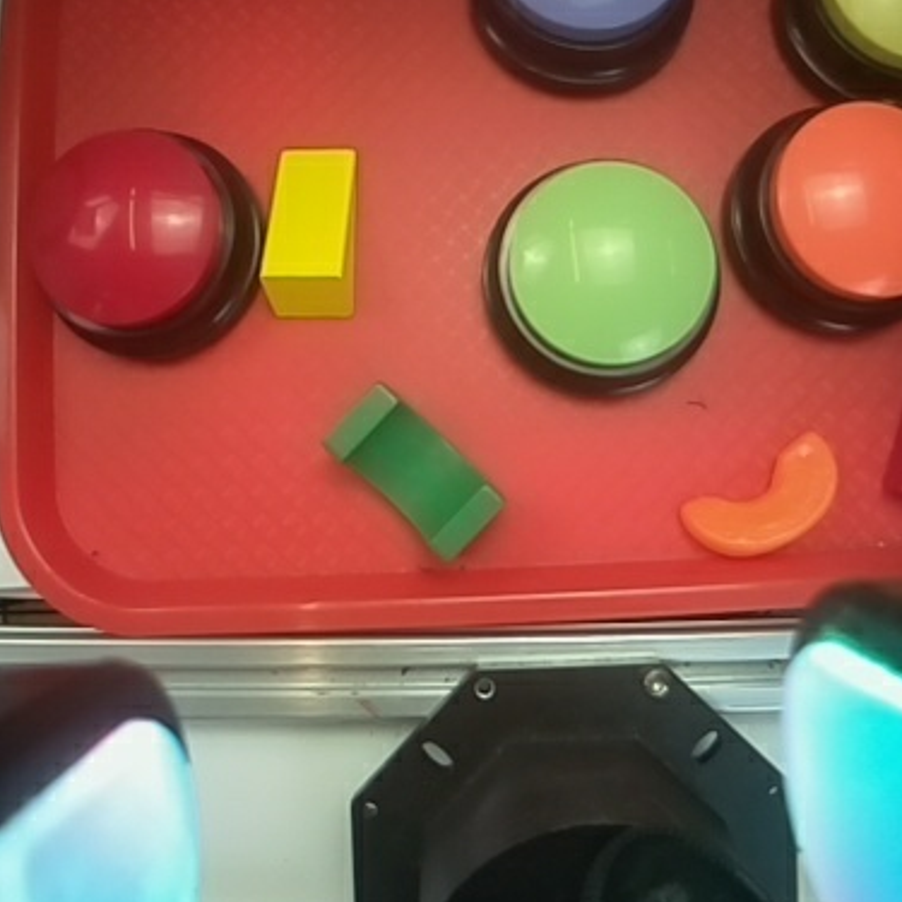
> check: width of the green block < 70 mm?
[A] Yes
[B] No
[A] Yes
> Along whichever side is longest, how long is the green block?
[A] 61 mm
[B] 30 mm
[A] 61 mm
> Calculate the distance from the green block at [412, 470] to the whole tray at [246, 32].
[A] 271 mm
[B] 126 mm
[C] 185 mm
[D] 397 mm
[C] 185 mm
